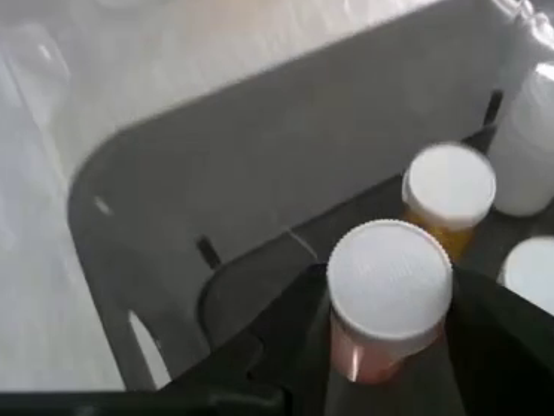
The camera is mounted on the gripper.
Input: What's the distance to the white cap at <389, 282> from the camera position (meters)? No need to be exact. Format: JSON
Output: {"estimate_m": 0.09}
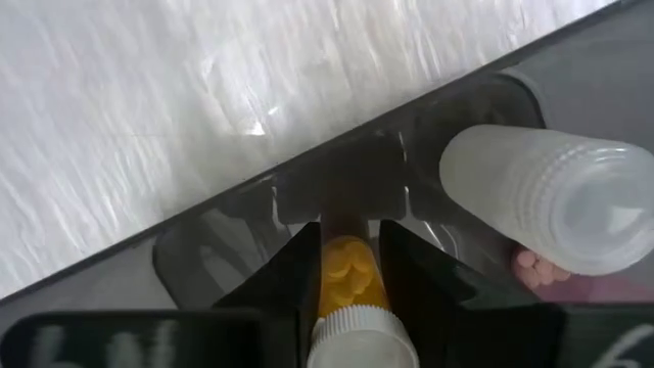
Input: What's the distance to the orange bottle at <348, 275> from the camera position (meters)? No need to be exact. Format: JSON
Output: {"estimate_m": 0.09}
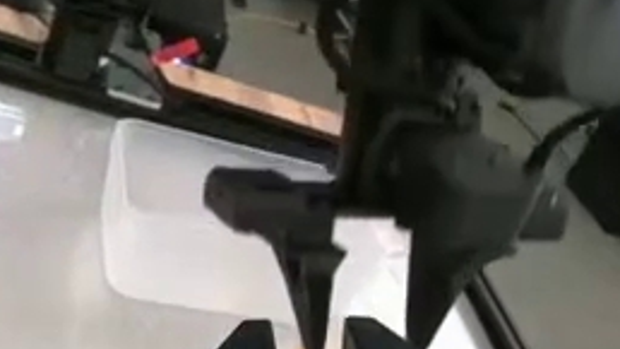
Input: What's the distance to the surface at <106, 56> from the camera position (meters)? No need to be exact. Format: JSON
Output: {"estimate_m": 0.69}
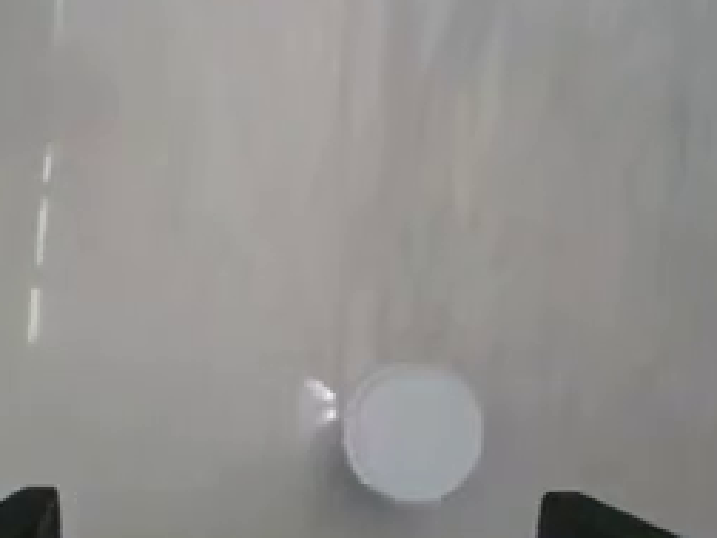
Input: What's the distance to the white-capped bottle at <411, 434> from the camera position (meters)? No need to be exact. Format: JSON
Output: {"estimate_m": 0.19}
